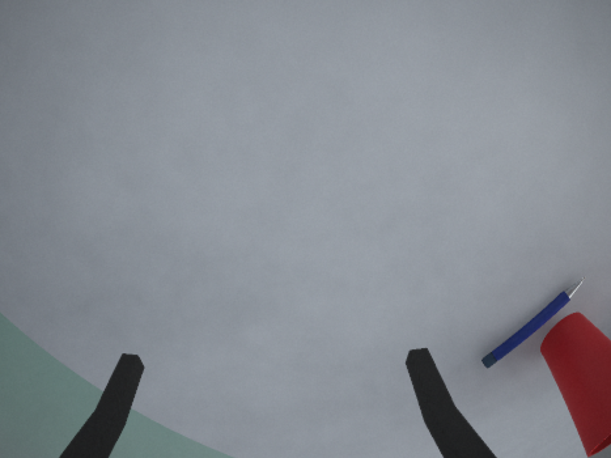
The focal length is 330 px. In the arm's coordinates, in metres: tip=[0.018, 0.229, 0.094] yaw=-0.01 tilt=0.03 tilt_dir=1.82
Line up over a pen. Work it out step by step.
Pen: at (531, 326)
Where the gripper would land: (275, 277)
Gap right in the picture ≈ 0.185 m
Gap up in the picture ≈ -0.054 m
Picture right, in the arm's axes = (cos(yaw), sin(yaw)) = (cos(-0.01), sin(-0.01)) = (1.000, -0.010)
Picture up, in the arm's axes = (-sin(yaw), cos(yaw)) = (0.010, 1.000)
Move = gap right × picture right + gap up × picture up = 0.185 × (1.000, -0.010) + (-0.054) × (0.010, 1.000) = (0.184, -0.056) m
Target = tip + move = (0.018, 0.229) + (0.184, -0.056) = (0.202, 0.173) m
Distance to move = √(0.184² + (-0.056)²) = 0.192 m
Lined up to begin with (within 0.02 m)? 0.192 ≥ 0.02, so no
